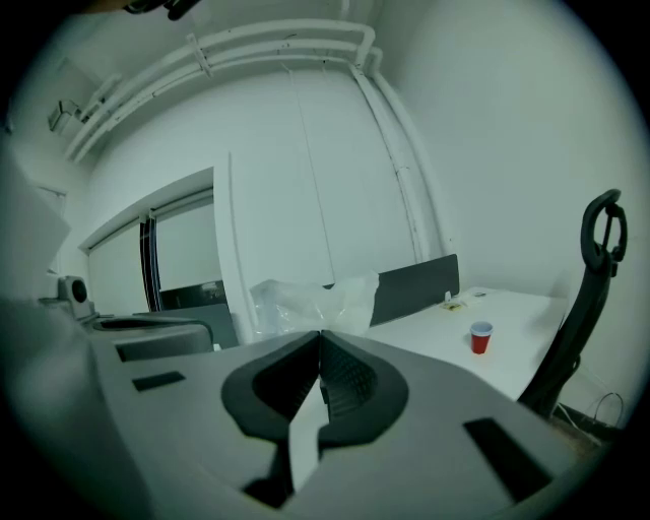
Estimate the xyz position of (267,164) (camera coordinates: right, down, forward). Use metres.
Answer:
(-0.324, -0.535, 0.767)

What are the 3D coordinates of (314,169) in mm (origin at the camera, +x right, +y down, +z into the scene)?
(-58, -501, 795)

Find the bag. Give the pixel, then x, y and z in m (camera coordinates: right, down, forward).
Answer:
[304,302], at (-0.018, 0.039, 0.133)

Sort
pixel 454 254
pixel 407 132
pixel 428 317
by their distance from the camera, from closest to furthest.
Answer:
pixel 428 317 < pixel 454 254 < pixel 407 132

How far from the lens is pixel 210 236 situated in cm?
87.4

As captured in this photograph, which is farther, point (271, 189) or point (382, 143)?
point (382, 143)

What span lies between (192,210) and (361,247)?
3.815ft

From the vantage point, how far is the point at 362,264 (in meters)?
0.81

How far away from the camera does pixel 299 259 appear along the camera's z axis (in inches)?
30.32

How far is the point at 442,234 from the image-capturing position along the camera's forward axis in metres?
0.81

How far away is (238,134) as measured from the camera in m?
0.75

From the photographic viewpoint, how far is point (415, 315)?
0.69 meters

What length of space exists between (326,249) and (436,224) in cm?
72.2

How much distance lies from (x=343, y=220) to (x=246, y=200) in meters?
0.54

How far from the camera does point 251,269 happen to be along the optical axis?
73.9 centimetres

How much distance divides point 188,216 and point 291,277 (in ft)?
2.94

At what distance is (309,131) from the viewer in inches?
31.58
